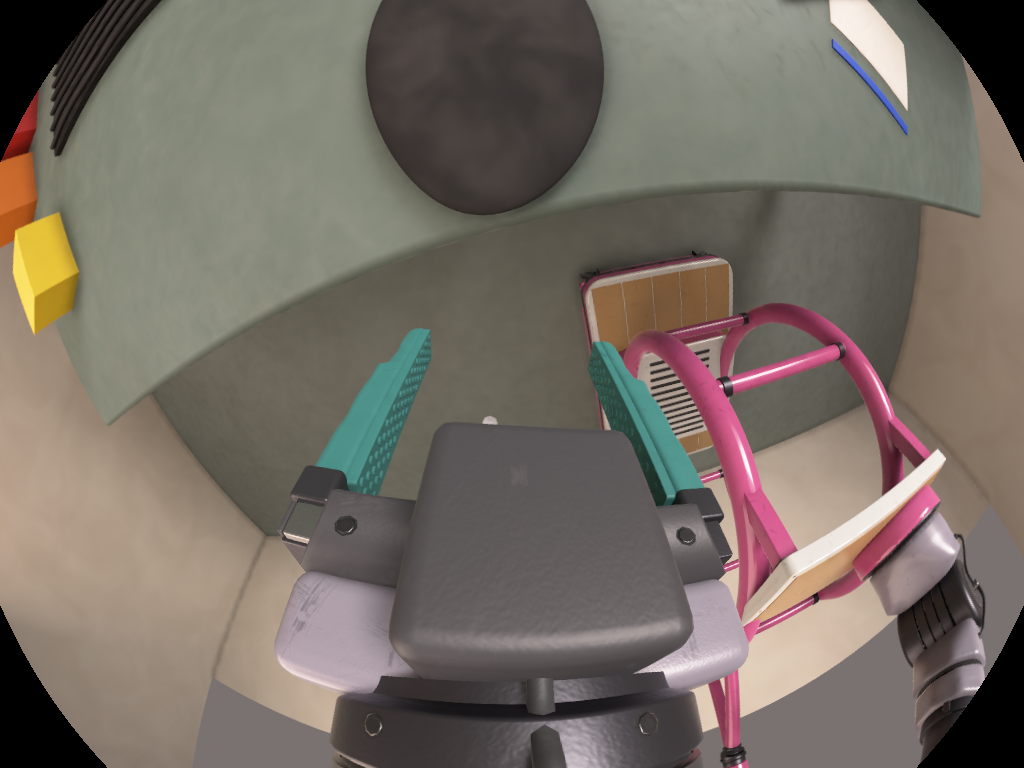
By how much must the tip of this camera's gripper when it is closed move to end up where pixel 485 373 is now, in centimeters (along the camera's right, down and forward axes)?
(-9.8, -2.1, 107.0)

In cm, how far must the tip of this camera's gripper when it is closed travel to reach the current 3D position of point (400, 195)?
19.6

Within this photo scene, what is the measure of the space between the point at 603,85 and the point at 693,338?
34.47 inches

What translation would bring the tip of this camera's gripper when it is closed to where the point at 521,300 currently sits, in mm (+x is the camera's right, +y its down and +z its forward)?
(32, -260, 925)

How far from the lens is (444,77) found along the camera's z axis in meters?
0.180

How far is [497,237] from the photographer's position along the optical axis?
980 millimetres

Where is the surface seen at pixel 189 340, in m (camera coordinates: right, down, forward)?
(-0.443, -0.060, 0.308)

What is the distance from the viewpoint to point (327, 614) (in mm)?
38

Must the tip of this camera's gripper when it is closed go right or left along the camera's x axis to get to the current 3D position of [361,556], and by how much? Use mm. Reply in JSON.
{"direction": "left", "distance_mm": 26}

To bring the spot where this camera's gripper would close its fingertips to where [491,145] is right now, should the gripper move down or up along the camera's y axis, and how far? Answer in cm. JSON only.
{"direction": "up", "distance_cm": 16.8}

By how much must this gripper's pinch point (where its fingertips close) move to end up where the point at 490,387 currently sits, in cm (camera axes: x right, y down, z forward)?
(-8.1, 3.1, 110.3)

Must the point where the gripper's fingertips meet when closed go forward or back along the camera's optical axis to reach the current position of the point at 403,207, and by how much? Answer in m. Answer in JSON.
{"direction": "forward", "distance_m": 0.090}

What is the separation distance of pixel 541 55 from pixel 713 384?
44.9 centimetres

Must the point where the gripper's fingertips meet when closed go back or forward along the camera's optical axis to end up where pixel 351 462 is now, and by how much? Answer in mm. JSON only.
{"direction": "back", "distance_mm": 87}

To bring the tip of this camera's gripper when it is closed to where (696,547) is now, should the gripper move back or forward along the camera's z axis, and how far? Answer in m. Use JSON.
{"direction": "back", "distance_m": 0.113}

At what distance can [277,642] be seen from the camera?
32 mm

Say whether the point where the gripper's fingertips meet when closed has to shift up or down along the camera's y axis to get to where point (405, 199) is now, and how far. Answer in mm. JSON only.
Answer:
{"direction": "up", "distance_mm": 144}

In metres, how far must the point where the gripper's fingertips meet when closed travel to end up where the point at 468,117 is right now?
0.194

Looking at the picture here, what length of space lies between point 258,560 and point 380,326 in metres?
2.151

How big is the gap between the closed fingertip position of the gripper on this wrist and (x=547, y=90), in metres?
0.213
